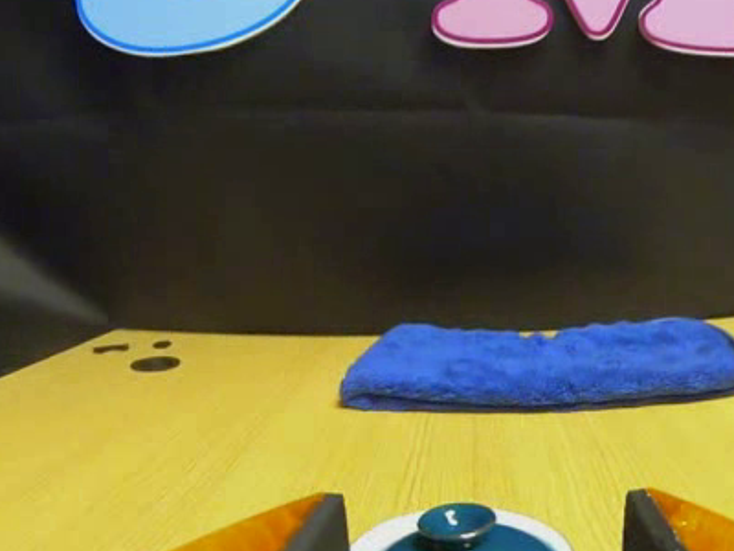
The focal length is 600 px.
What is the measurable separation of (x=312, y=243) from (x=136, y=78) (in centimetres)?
29.1

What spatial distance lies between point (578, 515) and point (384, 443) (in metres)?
0.16

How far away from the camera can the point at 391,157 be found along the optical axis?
1.948 feet

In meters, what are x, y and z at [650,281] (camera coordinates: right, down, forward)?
(0.317, 0.011, 0.606)

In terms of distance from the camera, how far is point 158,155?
0.62 meters

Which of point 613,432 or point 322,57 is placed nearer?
point 613,432

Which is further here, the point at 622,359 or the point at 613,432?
the point at 622,359

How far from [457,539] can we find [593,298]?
51.0 centimetres

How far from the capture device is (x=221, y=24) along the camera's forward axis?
551 mm

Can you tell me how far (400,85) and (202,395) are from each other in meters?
0.39

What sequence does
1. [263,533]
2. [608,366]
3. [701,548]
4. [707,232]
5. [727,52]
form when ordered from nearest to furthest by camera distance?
[701,548] < [263,533] < [608,366] < [727,52] < [707,232]

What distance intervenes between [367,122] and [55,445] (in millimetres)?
446

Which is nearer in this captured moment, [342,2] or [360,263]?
[342,2]

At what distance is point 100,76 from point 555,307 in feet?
1.96

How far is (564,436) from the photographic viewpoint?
0.38 metres

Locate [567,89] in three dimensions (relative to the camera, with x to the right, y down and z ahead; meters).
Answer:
(0.199, -0.215, 0.542)

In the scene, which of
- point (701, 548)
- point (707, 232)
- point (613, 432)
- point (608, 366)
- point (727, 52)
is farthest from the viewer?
point (707, 232)

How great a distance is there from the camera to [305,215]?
63.0 centimetres

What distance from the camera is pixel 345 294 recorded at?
26.07 inches

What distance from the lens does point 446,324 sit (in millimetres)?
660

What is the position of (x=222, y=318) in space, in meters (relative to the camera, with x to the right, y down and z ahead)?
(-0.178, 0.060, 0.706)

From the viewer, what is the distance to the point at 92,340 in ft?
2.36

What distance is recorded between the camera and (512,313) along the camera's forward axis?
2.102ft
